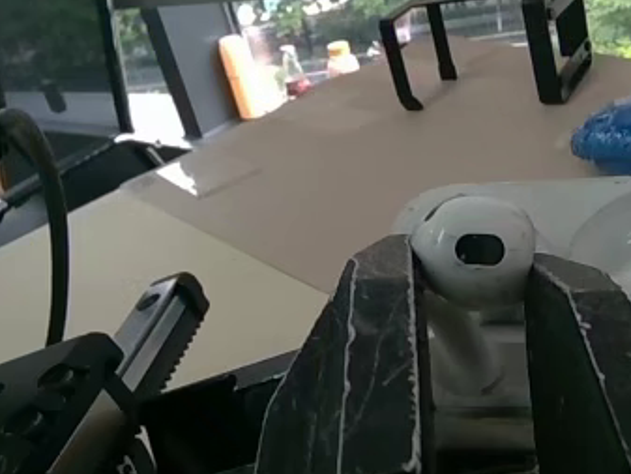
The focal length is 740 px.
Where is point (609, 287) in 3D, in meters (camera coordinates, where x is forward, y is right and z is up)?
(0.079, 0.033, -0.006)

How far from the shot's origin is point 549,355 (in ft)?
0.27

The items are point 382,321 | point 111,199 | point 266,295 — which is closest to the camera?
point 382,321

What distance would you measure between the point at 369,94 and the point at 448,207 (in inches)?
25.01

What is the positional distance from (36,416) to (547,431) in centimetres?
7.9

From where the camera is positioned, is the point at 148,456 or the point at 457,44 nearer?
the point at 148,456

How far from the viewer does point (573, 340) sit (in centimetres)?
7.3

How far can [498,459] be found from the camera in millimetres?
104

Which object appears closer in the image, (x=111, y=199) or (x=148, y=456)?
(x=148, y=456)

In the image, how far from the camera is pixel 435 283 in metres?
0.10

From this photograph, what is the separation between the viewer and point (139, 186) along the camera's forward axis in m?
0.67

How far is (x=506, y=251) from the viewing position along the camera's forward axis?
0.09 meters

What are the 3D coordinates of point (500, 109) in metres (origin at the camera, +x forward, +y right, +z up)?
(0.599, 0.157, 0.107)

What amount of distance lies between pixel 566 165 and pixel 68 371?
1.393 feet

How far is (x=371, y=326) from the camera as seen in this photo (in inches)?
2.92

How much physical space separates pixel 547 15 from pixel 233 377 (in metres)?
0.48

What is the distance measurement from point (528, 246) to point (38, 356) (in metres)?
0.09

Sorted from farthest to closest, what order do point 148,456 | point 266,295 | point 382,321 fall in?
point 266,295 → point 148,456 → point 382,321

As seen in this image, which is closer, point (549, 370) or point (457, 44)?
point (549, 370)

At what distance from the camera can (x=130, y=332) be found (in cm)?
15.2

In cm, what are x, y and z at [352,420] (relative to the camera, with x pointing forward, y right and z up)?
(6.3, 0.3, -1.5)

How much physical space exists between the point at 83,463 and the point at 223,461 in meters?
0.03

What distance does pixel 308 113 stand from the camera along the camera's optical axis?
716 millimetres
